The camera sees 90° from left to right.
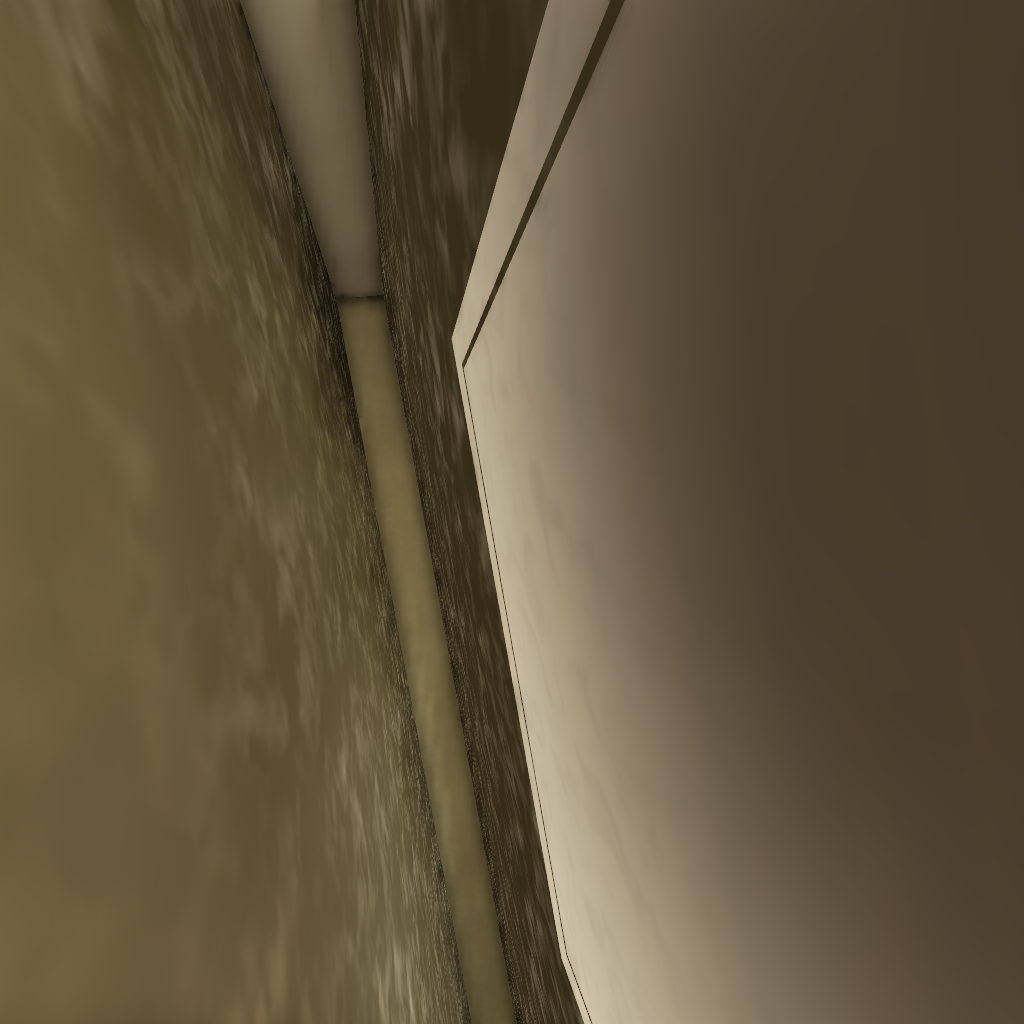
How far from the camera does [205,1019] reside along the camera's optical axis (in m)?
0.131

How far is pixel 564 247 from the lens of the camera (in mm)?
122

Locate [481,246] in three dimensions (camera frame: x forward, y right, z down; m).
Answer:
(0.203, -0.012, -0.105)

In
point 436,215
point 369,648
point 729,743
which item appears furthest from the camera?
point 369,648

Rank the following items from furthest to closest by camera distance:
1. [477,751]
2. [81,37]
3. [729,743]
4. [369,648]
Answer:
[477,751]
[369,648]
[81,37]
[729,743]

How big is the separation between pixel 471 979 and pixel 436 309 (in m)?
1.786

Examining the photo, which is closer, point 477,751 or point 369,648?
point 369,648

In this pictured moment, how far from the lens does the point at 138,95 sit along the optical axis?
0.203m

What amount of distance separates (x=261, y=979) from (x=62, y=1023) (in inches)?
4.04

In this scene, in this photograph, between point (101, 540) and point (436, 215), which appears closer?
point (101, 540)

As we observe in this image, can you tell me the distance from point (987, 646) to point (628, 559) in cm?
7.4

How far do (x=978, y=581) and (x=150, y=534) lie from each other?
0.179 meters

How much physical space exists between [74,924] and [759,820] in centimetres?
12.5

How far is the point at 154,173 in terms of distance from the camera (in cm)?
20.4

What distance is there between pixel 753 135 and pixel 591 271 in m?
0.051

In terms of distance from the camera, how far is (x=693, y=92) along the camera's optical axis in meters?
0.070

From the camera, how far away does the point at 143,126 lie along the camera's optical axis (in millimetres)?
202

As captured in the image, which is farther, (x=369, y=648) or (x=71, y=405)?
(x=369, y=648)

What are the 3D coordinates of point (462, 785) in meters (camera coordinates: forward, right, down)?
(1.410, -0.136, 0.753)

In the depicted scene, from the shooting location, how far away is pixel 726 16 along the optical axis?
0.203 feet

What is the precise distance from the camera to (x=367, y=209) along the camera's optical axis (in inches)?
37.85

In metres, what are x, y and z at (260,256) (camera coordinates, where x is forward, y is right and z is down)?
(0.396, -0.194, -0.197)

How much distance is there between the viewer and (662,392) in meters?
0.091
